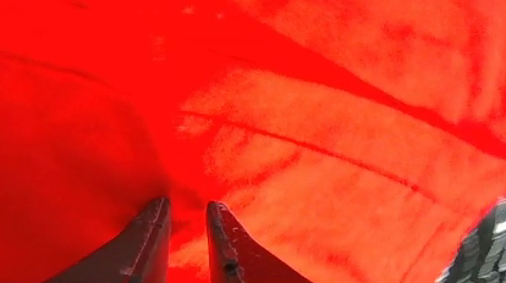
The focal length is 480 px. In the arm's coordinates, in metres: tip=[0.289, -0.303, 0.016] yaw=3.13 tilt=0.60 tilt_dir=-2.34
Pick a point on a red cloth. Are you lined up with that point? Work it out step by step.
Red cloth: pixel (328, 46)
Spot straight below the gripper: (179, 210)
Error right in the picture ≈ 0.053 m
Error up in the picture ≈ 0.048 m
Picture right, in the arm's axes = (cos(yaw), sin(yaw)) = (cos(3.13), sin(3.13)) = (-1.000, 0.012)
Picture up, in the arm's axes = (-sin(yaw), cos(yaw)) = (-0.012, -1.000)
Move = error right * picture right + error up * picture up = 0.053 * (-1.000, 0.012) + 0.048 * (-0.012, -1.000) = (-0.054, -0.047) m
New position = tip + move = (0.289, -0.303) + (-0.054, -0.047) = (0.235, -0.350) m
Length of the move = sqrt((-0.054)^2 + (-0.047)^2) = 0.072 m
Lined up (within 0.02 m)? 0.072 >= 0.02, so no
